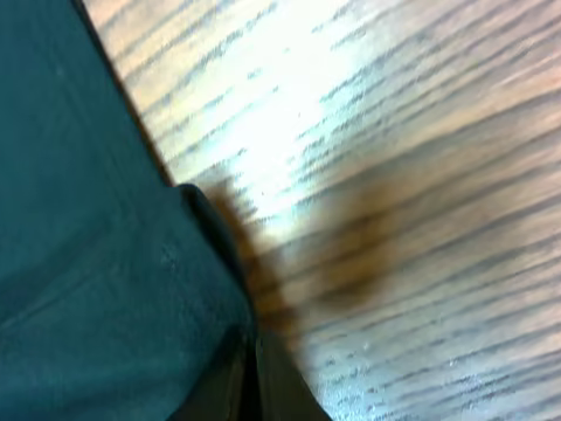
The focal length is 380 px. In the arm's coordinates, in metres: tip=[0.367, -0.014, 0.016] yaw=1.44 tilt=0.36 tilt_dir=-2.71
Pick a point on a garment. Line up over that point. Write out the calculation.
Garment: at (64, 303)
Where the gripper would land: (266, 308)
Gap right in the image ≈ -0.074 m
Gap up in the image ≈ -0.006 m
Image right, in the arm's axes = (cos(yaw), sin(yaw)) = (cos(1.44), sin(1.44)) = (0.130, 0.991)
Image up, in the arm's axes = (-sin(yaw), cos(yaw)) = (-0.991, 0.130)
Move = gap right × image right + gap up × image up = -0.074 × (0.130, 0.991) + (-0.006) × (-0.991, 0.130) = (-0.004, -0.074) m
Goal = tip + move = (0.367, -0.014) + (-0.004, -0.074) = (0.363, -0.088) m
Distance to move = √((-0.004)² + (-0.074)²) = 0.074 m
Lined up already (within 0.02 m)? 0.074 ≥ 0.02, so no
